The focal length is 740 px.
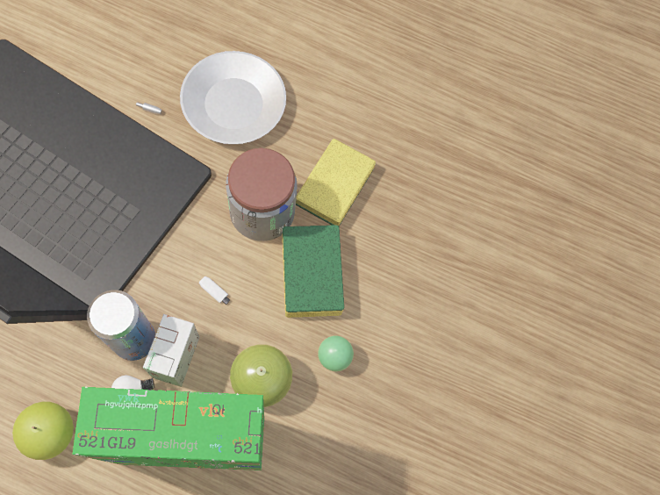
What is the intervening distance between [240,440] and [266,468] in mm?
222

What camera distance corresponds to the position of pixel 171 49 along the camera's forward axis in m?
1.025

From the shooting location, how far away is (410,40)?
3.478ft

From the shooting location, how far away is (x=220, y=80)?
1.010m

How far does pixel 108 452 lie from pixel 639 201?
2.482 feet

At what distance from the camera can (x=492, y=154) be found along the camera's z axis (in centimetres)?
101.1

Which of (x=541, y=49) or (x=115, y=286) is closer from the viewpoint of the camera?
(x=115, y=286)

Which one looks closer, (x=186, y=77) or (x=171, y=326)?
(x=171, y=326)

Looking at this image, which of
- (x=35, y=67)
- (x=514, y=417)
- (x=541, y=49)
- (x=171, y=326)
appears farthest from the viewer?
(x=541, y=49)

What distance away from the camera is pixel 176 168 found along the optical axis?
3.132 ft

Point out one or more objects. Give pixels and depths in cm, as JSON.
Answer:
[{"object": "sponge", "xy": [334, 182], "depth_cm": 95.2}, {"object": "jar", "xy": [261, 194], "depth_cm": 84.7}, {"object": "ball", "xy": [335, 353], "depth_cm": 86.3}, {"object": "laptop", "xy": [64, 191], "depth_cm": 93.3}]

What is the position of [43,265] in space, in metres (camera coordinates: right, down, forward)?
(-0.351, 0.022, 0.900)

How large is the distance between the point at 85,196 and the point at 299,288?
299 mm

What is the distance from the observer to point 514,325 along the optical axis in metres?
0.936

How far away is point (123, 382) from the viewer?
2.770 feet

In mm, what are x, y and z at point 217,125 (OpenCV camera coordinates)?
(-151, -163, 986)

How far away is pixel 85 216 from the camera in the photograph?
3.029 feet

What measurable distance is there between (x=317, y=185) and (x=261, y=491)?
380mm
